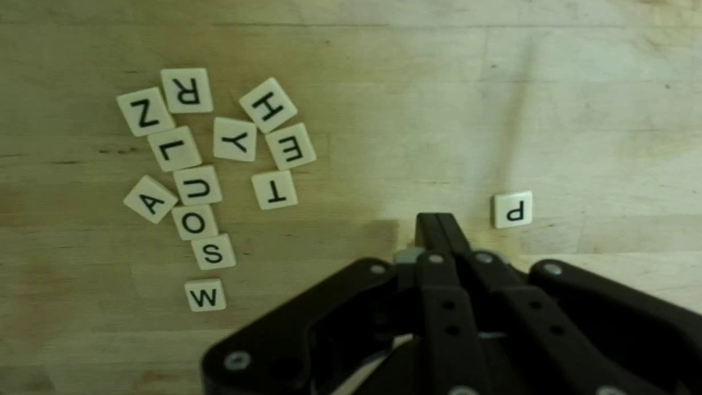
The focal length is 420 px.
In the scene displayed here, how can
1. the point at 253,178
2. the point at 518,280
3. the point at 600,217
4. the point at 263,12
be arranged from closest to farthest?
the point at 518,280 → the point at 263,12 → the point at 253,178 → the point at 600,217

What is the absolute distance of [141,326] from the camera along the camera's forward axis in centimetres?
23.9

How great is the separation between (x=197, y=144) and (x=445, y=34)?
0.399 ft

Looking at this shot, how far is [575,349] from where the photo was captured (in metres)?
0.08

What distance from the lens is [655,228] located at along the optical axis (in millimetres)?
224

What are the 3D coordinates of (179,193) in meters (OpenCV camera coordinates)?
(-0.084, -0.002, 0.204)

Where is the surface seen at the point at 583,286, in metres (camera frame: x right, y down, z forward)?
(0.062, 0.024, 0.110)

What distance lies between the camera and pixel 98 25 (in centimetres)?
17.2

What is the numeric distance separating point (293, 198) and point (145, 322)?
0.386ft

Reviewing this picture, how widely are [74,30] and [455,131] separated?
0.553 feet

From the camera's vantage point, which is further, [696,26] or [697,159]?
[697,159]

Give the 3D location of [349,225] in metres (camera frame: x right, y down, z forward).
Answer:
(-0.001, 0.014, 0.216)

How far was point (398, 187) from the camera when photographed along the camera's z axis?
0.21 meters

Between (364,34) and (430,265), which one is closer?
(430,265)

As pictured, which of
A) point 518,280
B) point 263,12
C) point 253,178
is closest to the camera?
point 518,280

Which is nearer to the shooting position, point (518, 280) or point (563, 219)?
point (518, 280)

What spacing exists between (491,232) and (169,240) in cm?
16.8

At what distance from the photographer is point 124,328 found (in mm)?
240

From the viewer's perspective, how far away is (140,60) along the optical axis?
178 millimetres

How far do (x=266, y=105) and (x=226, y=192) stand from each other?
50 millimetres

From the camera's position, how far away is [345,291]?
10.9cm

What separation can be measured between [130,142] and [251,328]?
137 millimetres

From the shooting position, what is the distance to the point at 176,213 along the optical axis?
0.674 ft
